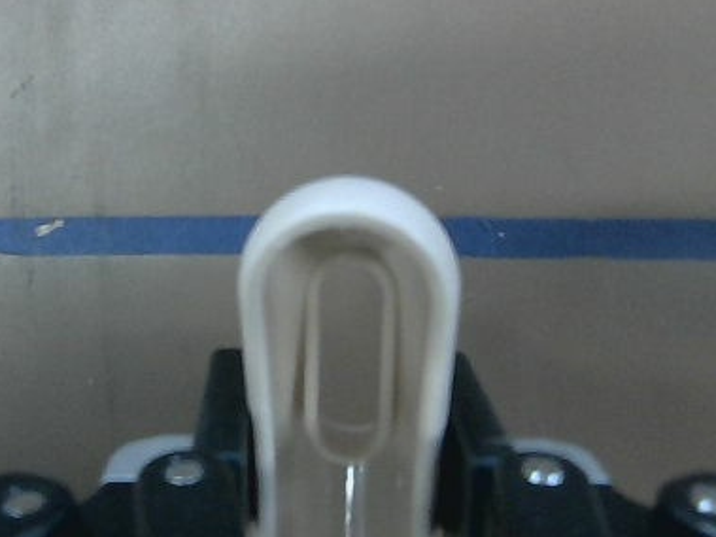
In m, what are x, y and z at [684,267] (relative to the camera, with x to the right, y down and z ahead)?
(0.076, -0.001, 0.212)

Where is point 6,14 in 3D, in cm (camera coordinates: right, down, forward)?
(-8.9, -6.4, 21.1)

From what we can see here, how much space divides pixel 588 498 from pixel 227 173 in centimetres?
13.2

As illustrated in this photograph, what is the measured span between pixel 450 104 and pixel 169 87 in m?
0.069

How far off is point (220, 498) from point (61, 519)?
0.018 m

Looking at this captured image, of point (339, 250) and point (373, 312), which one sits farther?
point (373, 312)

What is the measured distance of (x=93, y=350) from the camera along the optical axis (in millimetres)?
221

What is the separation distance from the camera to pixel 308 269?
0.445ft

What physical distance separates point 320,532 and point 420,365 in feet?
0.134

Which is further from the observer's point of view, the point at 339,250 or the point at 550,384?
the point at 550,384

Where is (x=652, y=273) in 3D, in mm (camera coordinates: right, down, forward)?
(68, 1, 213)

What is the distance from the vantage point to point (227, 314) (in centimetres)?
21.9

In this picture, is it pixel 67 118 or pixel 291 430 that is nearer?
pixel 291 430

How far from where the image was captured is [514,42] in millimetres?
207

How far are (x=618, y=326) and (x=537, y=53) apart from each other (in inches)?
2.64

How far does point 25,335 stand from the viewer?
22.2cm

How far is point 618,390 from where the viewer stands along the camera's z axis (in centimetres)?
21.6

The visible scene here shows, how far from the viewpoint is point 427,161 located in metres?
0.212

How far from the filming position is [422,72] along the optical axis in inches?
8.23

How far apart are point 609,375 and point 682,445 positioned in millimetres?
23

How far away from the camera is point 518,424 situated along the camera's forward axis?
0.716 feet
